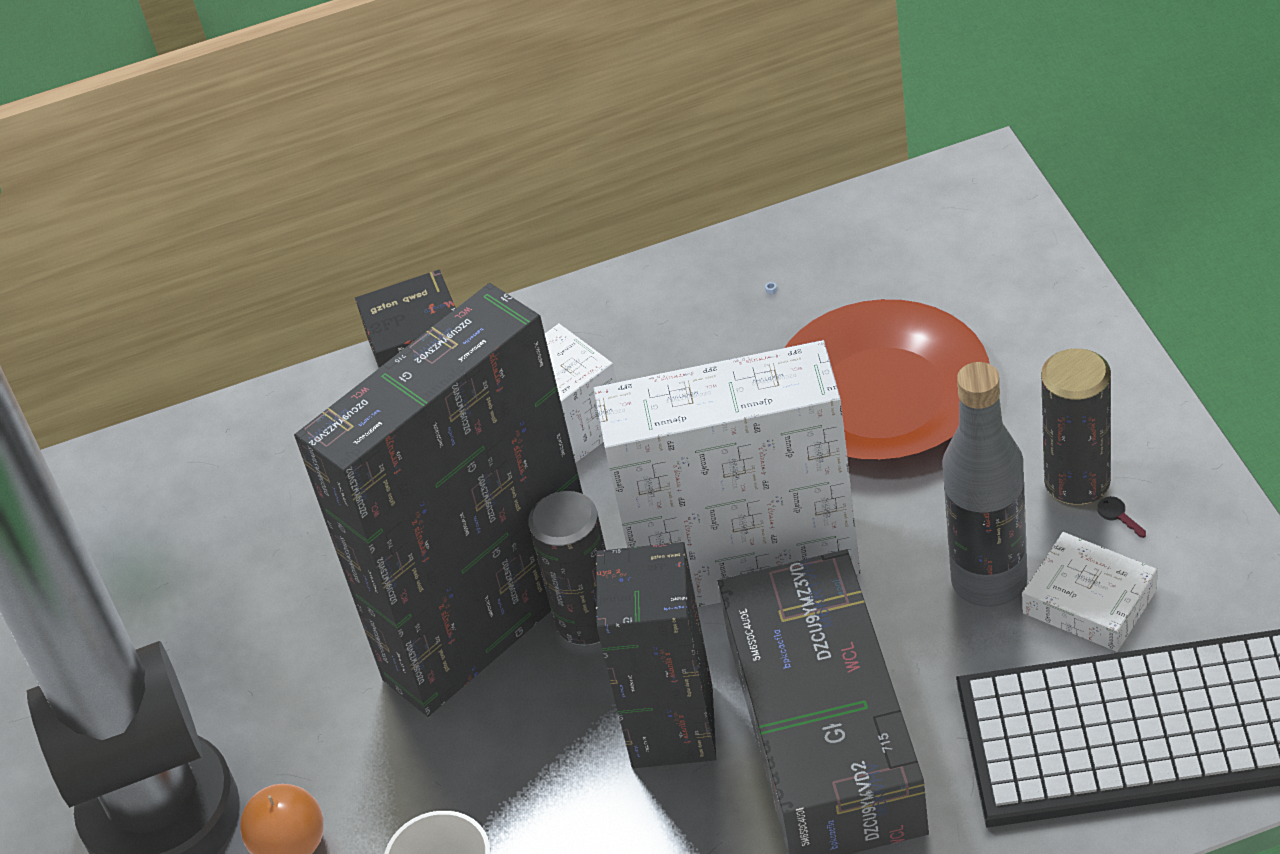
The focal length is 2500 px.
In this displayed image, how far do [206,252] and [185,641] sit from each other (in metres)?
0.603

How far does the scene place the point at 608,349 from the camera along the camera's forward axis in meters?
2.189

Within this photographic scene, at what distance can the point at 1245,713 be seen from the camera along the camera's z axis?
182.7cm

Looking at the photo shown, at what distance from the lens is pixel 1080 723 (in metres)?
1.841

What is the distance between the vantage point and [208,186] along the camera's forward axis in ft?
8.077

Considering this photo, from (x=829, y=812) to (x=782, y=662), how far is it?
0.423 feet

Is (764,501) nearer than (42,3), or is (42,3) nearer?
(764,501)

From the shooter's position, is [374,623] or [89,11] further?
[89,11]

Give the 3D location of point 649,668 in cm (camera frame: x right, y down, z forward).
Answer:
(0.7, 17.4, 179.6)

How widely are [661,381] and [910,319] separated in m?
0.353

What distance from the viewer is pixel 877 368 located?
6.968 ft

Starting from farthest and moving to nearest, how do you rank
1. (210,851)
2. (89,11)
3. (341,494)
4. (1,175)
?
(89,11), (1,175), (210,851), (341,494)

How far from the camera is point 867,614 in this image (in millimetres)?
1864

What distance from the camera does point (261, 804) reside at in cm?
184.5

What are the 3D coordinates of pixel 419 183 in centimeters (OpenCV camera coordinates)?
(-22.5, -24.8, 254.5)

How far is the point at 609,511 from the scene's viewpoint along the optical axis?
2064mm

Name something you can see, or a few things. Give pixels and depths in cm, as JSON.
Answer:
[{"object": "key", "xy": [1118, 512], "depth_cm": 198.5}, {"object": "can", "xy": [1076, 425], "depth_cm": 192.5}]

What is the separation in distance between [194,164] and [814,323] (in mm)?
676
